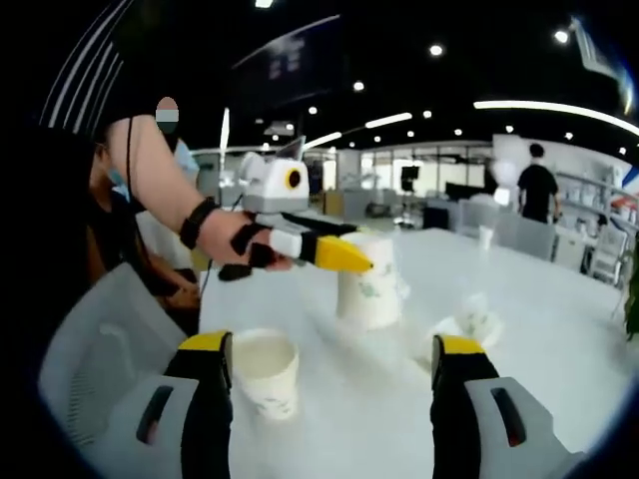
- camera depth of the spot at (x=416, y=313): 0.38 m.
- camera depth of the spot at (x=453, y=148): 4.43 m.
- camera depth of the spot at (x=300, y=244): 0.19 m.
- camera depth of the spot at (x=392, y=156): 5.28 m.
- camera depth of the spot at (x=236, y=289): 0.47 m.
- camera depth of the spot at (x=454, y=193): 4.18 m.
